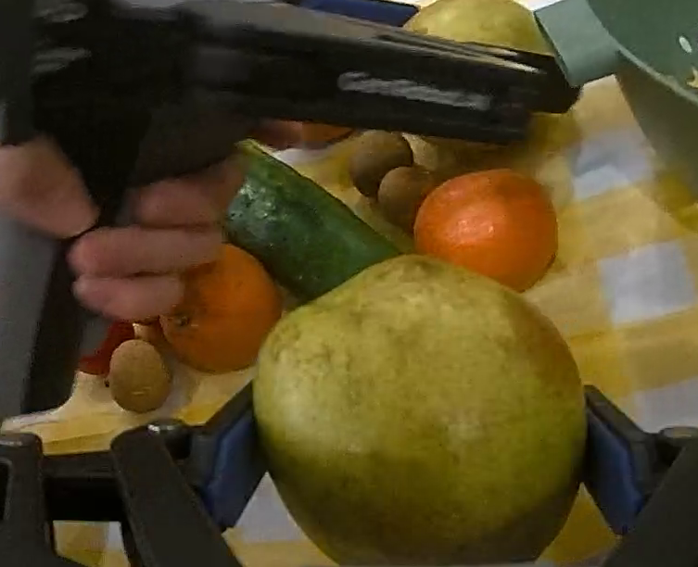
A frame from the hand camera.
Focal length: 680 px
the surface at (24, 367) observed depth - 19.1 cm
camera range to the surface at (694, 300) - 19.6 cm
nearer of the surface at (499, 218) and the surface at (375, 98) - the surface at (375, 98)
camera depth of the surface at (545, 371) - 10.4 cm
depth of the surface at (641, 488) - 9.0 cm
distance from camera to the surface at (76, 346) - 20.2 cm
